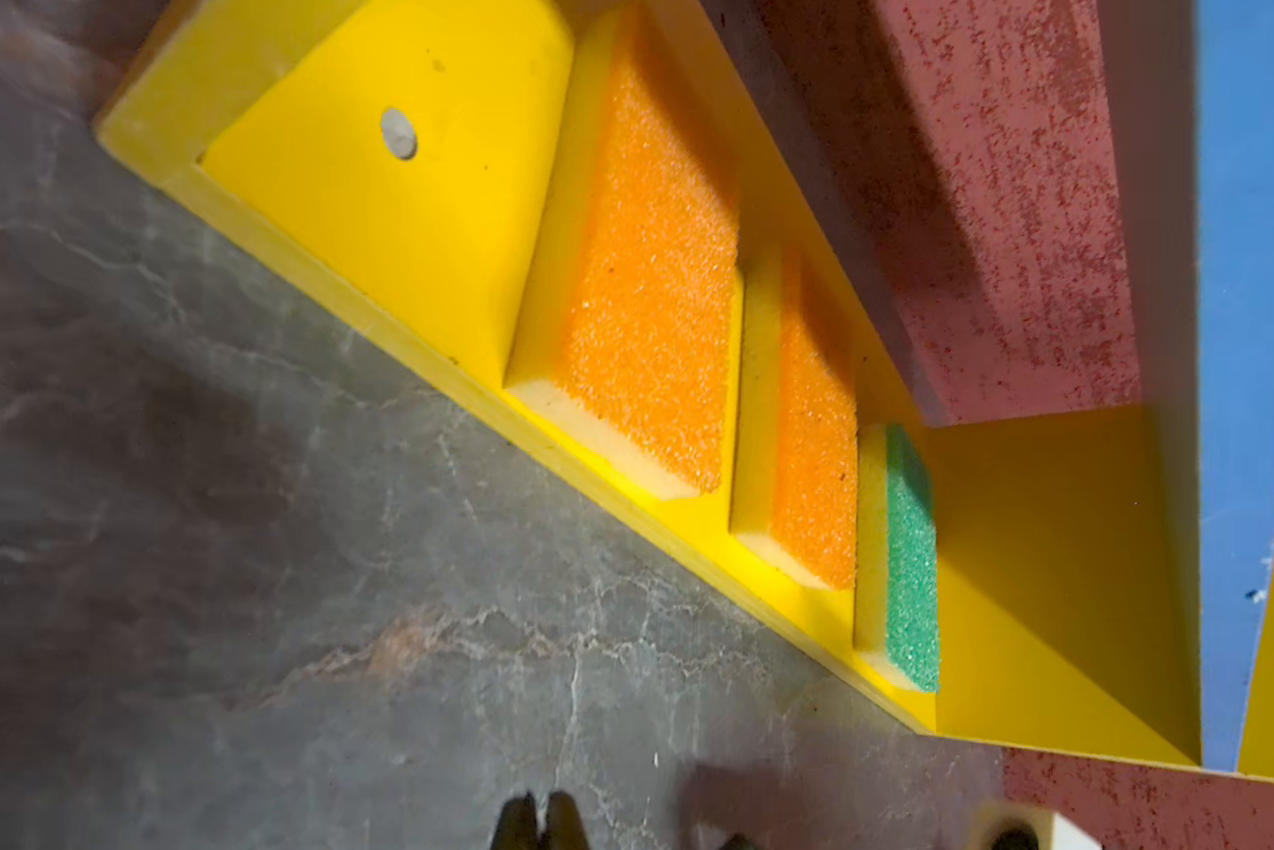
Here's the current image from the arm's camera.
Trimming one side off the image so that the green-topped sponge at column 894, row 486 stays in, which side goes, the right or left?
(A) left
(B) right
(A) left
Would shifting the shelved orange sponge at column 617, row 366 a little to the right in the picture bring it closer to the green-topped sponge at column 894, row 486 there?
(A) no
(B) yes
(B) yes
